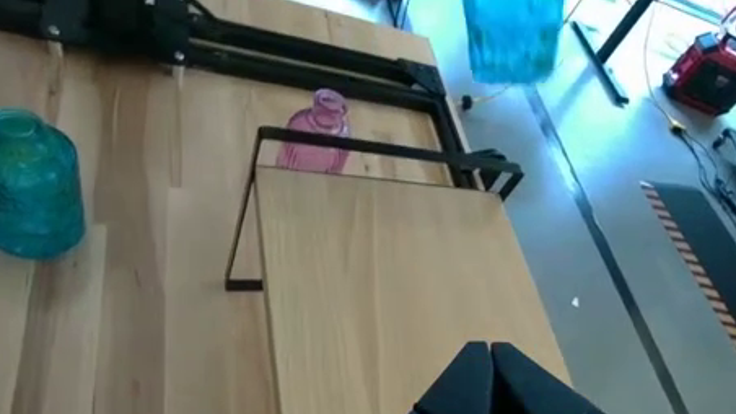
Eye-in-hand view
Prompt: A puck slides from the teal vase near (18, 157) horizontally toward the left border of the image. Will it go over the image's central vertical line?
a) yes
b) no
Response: b) no

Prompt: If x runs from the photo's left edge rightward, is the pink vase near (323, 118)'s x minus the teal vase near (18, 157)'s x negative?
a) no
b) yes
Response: a) no

